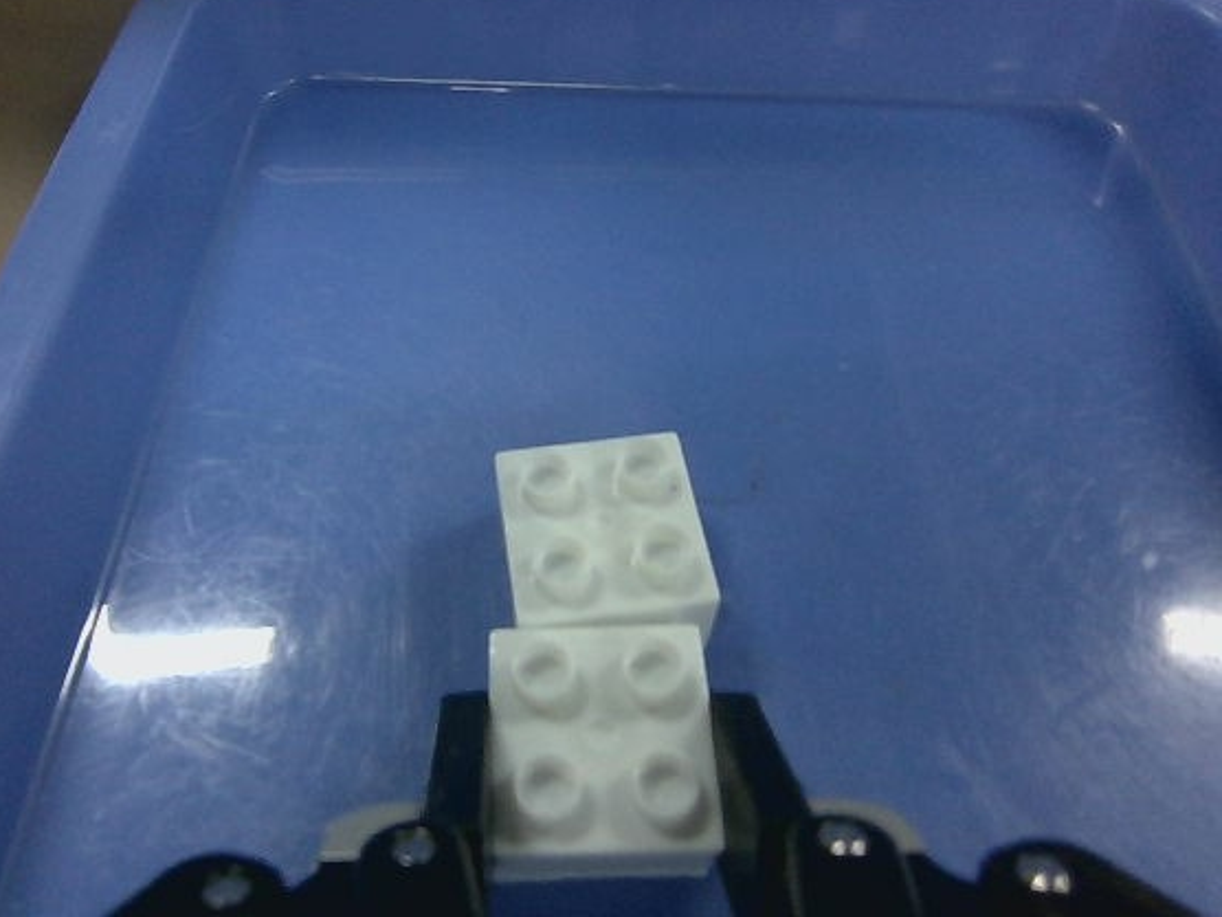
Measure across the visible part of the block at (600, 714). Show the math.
Real span ≈ 3.3 cm
Endpoints: (598, 626), (605, 875)
Span in the image = sqrt((605 - 598)^2 + (875 - 626)^2) = 249 px
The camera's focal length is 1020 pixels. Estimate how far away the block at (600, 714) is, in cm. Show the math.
Depth = focal length * real span / span in the image = 1020 * 3.3 / 249 = 13.5 cm
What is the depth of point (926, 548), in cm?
18.4
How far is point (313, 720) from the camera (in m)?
0.165
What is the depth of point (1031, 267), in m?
0.226
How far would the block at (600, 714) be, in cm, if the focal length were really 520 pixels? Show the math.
Depth = focal length * real span / span in the image = 520 * 3.3 / 249 = 6.9 cm
